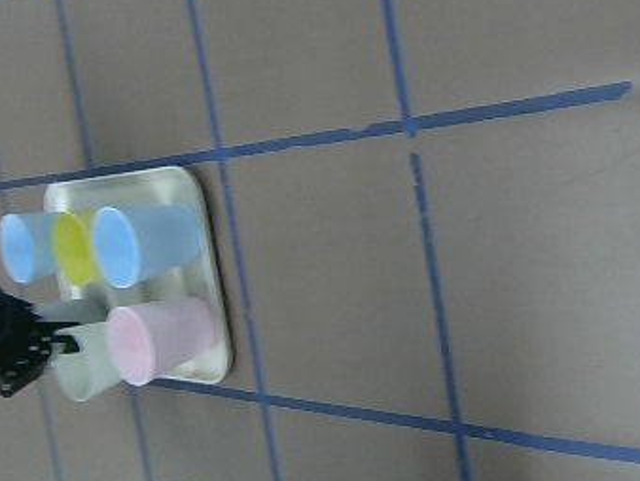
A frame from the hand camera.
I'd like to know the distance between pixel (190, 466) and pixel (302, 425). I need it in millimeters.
215

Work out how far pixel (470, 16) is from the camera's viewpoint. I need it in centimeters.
60.0

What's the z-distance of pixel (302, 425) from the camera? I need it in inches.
32.6

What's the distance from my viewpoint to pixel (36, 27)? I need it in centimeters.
104.2

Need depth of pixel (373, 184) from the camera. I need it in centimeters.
70.2

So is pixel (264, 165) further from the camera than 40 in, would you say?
No.

